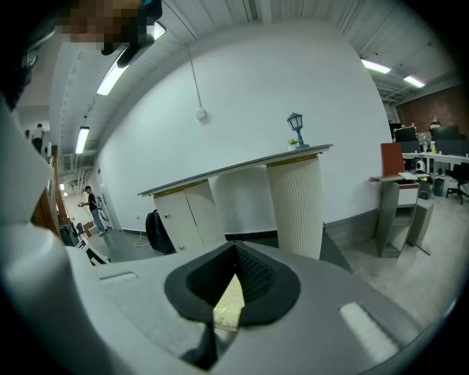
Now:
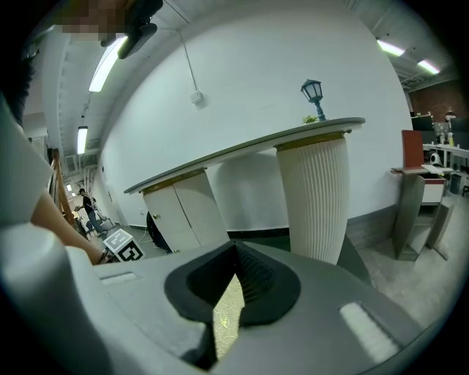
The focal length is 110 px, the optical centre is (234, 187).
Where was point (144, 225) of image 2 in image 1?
[141, 229]
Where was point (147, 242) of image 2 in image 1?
[143, 245]
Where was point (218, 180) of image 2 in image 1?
[217, 188]
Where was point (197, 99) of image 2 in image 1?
[201, 116]
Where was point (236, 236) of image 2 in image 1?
[231, 238]
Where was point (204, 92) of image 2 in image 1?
[208, 110]
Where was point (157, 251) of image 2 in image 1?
[154, 254]
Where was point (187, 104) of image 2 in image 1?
[192, 119]
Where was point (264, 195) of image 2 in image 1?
[257, 202]
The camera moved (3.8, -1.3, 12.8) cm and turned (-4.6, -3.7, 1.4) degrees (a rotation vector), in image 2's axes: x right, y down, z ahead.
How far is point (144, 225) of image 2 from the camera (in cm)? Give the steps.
Match in image 1: (141, 229)
Lens distortion: too large to triangulate
Depth ≈ 163.7 cm
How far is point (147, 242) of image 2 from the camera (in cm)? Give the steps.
Match in image 1: (143, 245)
Lens distortion: too large to triangulate
Depth ≈ 128.6 cm
